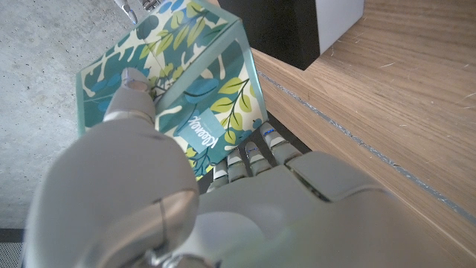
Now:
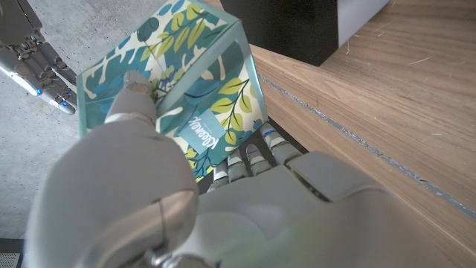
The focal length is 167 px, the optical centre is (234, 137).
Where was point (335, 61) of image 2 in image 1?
[323, 61]
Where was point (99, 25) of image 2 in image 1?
[97, 18]
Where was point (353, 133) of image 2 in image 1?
[340, 125]
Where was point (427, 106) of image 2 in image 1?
[394, 102]
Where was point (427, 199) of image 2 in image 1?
[400, 182]
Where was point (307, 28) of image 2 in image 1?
[294, 40]
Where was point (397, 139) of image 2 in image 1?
[374, 130]
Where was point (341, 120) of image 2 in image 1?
[330, 113]
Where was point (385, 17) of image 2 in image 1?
[360, 28]
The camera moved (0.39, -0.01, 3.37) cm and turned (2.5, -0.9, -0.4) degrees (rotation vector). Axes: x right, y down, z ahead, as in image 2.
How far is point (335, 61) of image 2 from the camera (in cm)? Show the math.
Same point in image 1: (323, 61)
Lens distortion: small, but non-square pixels can throw off triangulation
Depth ≈ 23.8 cm
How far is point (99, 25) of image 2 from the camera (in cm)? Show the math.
Same point in image 1: (97, 18)
Lens distortion: small, but non-square pixels can throw off triangulation
Depth ≈ 72.8 cm
